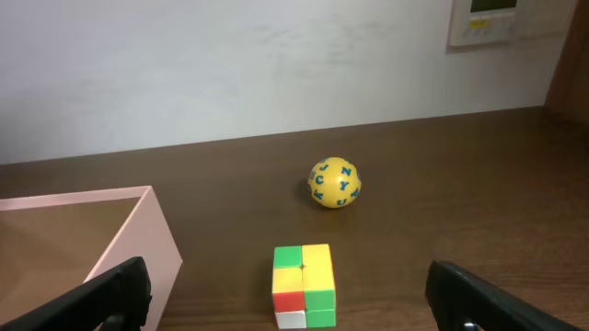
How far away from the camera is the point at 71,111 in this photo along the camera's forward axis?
58.6cm

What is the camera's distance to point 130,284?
0.083m

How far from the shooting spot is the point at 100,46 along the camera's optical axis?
0.530m

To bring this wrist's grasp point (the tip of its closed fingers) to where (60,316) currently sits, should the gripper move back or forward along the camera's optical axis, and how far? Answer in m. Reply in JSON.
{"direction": "back", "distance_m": 0.036}

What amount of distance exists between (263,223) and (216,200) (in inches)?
3.69

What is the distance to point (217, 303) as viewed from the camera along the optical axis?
0.283 meters

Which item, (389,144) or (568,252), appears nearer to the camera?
(568,252)

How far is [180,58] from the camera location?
0.547 meters

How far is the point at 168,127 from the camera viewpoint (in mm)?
612

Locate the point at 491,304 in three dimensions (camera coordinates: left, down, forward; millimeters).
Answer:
(-45, 32, 67)

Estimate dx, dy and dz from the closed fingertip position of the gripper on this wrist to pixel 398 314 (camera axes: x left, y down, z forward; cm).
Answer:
(-9.2, 9.5, 16.2)

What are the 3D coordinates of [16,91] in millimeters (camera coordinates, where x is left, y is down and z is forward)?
(524, -139, 563)

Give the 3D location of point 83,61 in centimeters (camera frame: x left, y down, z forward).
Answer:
(38.2, -18.9, 54.1)

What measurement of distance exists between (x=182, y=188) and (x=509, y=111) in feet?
2.175

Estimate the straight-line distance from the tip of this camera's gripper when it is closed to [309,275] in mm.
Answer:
156

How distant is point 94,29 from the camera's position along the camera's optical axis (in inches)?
20.34

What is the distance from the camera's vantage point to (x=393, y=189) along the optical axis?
41.9 centimetres

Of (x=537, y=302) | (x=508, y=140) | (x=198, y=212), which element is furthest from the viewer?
(x=508, y=140)

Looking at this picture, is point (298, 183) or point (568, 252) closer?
point (568, 252)

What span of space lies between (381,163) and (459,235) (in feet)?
0.594

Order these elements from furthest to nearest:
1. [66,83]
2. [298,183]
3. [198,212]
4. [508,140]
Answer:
1. [66,83]
2. [508,140]
3. [298,183]
4. [198,212]

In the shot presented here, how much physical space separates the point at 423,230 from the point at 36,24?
2.266 ft

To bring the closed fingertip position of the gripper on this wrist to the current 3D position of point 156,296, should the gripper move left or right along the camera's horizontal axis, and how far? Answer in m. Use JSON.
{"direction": "left", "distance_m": 0.123}

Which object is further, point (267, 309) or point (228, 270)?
point (228, 270)

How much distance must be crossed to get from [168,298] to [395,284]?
8.72 inches

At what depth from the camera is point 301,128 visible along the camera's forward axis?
24.75 inches

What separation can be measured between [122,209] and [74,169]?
0.382m
